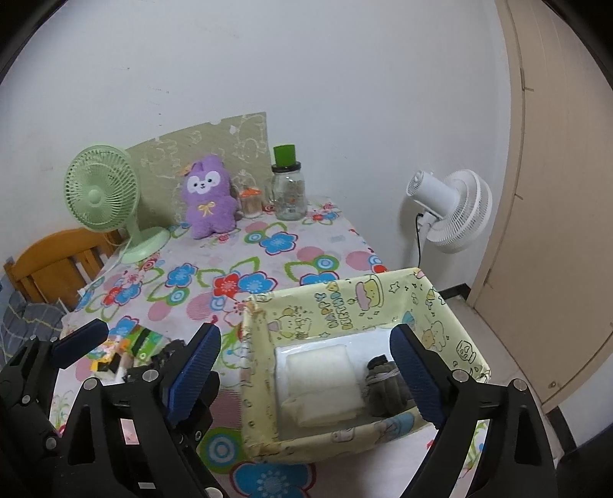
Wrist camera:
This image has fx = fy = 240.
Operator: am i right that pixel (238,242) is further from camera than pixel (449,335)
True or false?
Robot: True.
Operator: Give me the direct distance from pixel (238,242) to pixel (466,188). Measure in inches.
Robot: 26.6
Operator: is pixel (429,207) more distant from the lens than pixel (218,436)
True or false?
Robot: True.
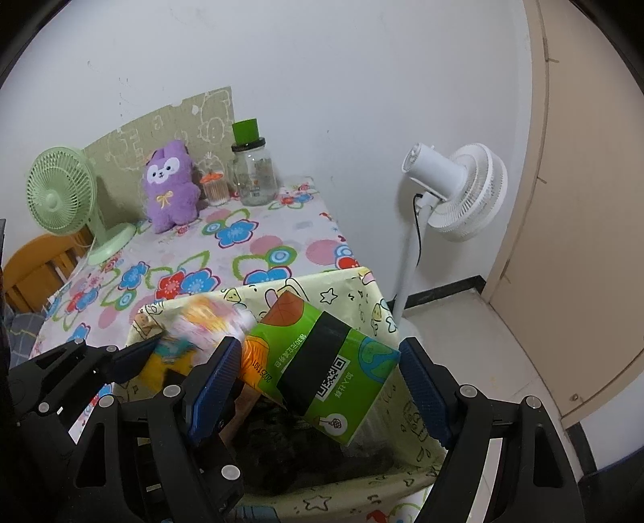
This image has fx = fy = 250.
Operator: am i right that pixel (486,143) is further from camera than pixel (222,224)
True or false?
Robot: True.
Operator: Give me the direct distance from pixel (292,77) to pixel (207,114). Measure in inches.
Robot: 9.0
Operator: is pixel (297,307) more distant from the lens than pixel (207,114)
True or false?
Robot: False.
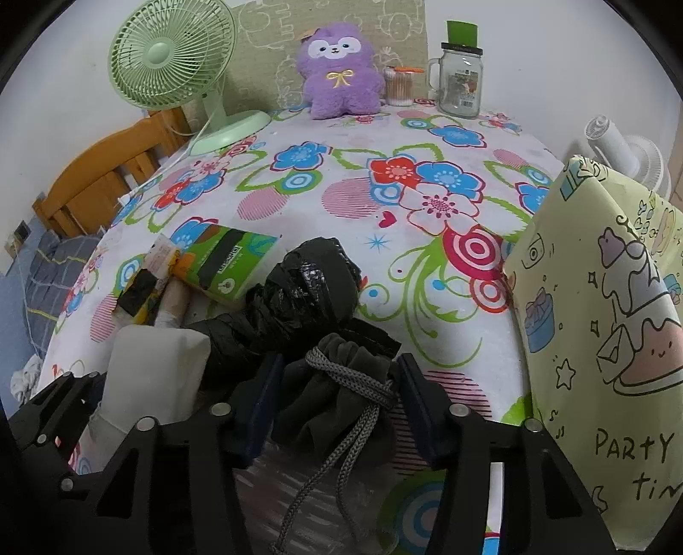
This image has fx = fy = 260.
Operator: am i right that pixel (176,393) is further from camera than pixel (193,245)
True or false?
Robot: False.
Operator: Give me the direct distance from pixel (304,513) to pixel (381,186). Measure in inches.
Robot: 10.0
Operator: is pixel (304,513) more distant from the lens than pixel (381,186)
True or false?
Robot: False.
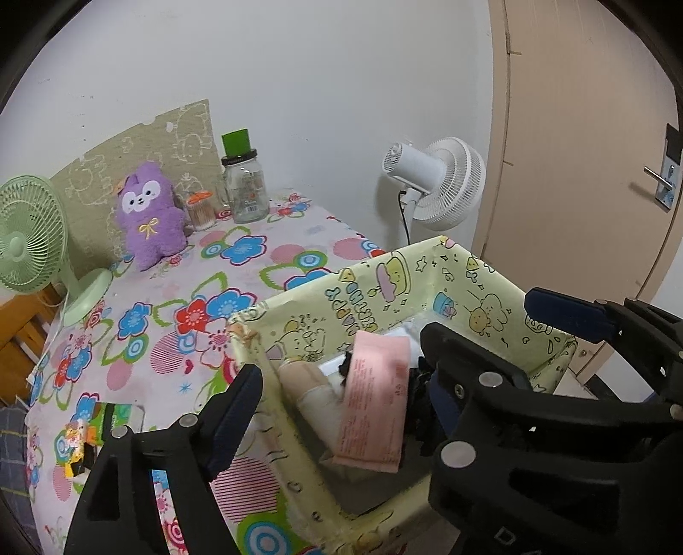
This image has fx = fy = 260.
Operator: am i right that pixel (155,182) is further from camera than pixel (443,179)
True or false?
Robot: False.
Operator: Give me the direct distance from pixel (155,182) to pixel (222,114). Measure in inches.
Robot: 8.4
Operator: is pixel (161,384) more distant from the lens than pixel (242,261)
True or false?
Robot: False.
